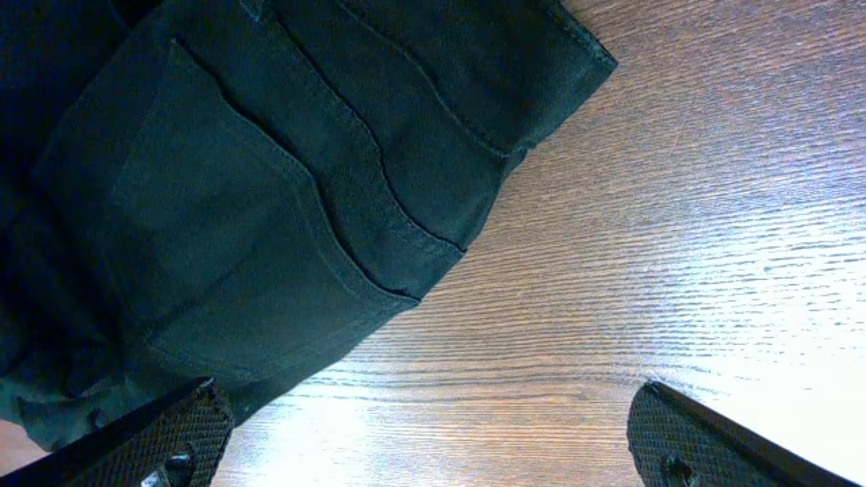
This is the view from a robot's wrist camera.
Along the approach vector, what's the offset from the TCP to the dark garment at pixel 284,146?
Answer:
11.9 cm
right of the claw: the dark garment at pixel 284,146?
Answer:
No
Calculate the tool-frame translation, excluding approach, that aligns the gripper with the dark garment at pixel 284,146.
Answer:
6.4 cm to the left, then 2.9 cm up
